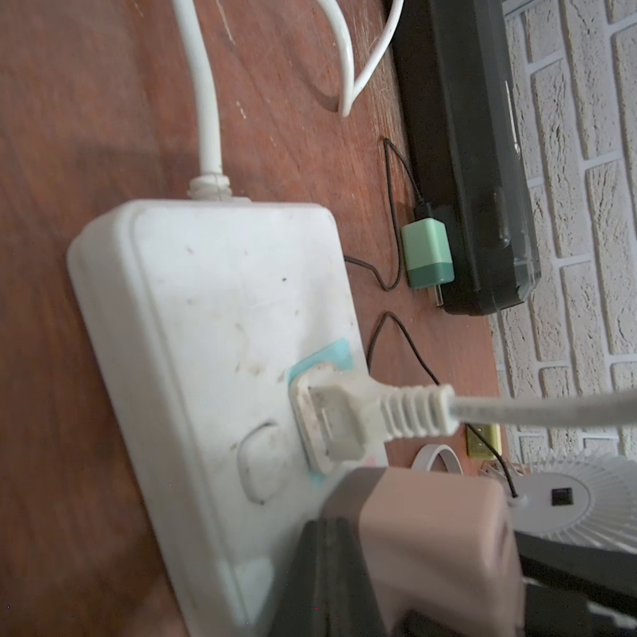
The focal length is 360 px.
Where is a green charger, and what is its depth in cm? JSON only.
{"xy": [426, 242], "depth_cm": 25.9}
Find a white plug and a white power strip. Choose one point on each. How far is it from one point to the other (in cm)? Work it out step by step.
White plug: at (352, 412), depth ≈ 9.6 cm
White power strip: at (214, 288), depth ≈ 8.2 cm
Gap across the image ≈ 4.4 cm
Depth gap = 9.6 - 8.2 = 1.4 cm
Total distance = √(gap across the image² + depth gap²) = √(4.4² + 1.4²) = 4.6 cm
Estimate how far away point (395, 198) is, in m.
0.254
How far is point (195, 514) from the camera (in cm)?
7.8
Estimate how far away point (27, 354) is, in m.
0.074
